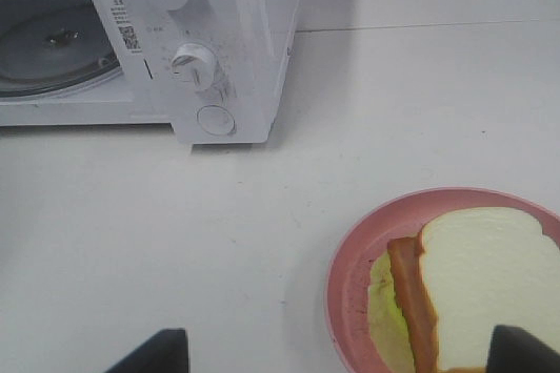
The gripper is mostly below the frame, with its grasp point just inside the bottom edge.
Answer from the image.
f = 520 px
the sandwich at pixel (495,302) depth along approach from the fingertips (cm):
20
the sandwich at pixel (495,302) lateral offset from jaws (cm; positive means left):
-11
